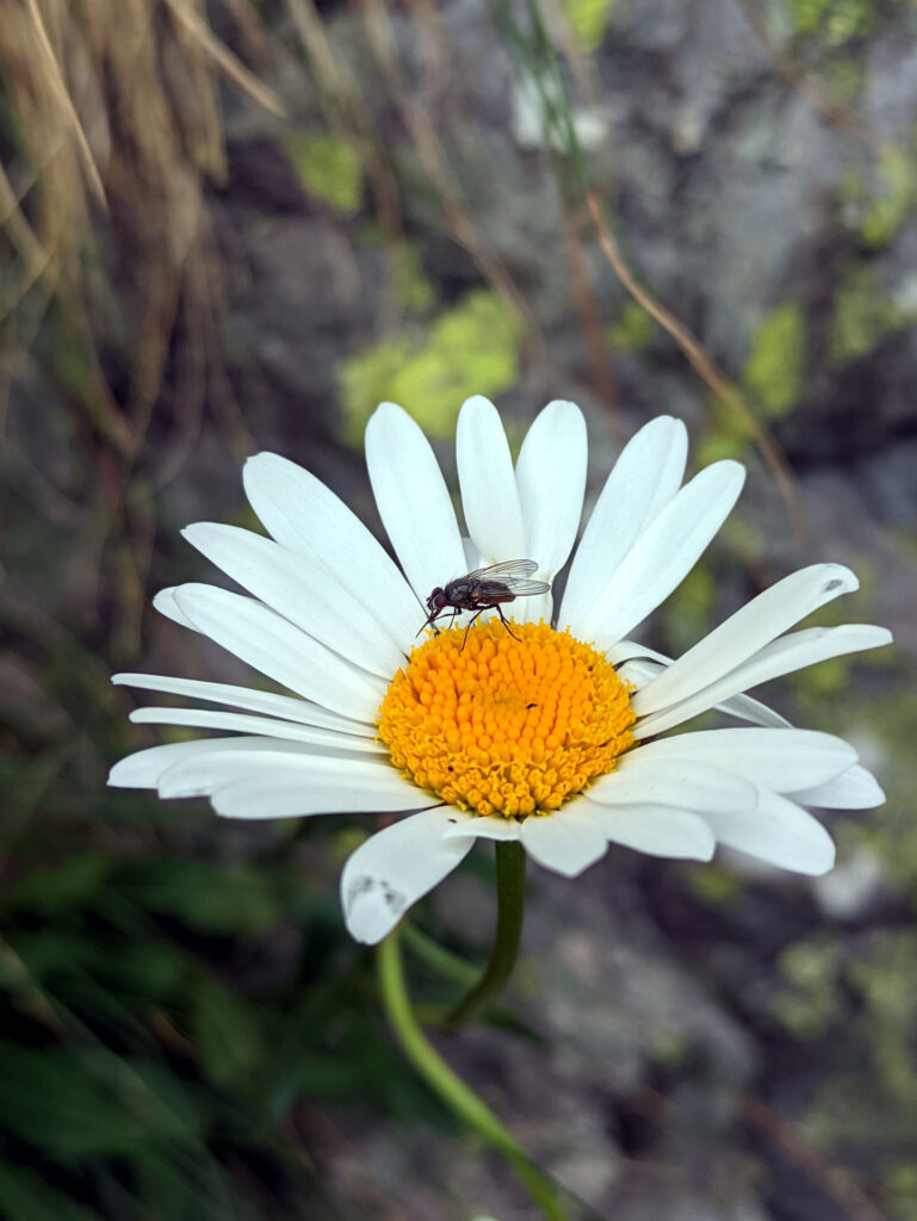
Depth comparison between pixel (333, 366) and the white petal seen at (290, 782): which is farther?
Comparing the white petal seen at (290, 782) and pixel (333, 366), the more distant object is pixel (333, 366).
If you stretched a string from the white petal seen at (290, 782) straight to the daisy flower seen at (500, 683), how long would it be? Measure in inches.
The Euclidean distance from the white petal seen at (290, 782) to the daisy flower seen at (500, 683) measures 0.8 inches.
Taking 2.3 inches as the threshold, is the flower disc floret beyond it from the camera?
Yep
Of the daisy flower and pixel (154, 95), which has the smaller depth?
Of the two, the daisy flower and pixel (154, 95), the one nearest the camera is the daisy flower.
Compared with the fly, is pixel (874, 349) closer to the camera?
Nope
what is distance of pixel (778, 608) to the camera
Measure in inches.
The distance between the lens and pixel (778, 608) is 3.9 inches.
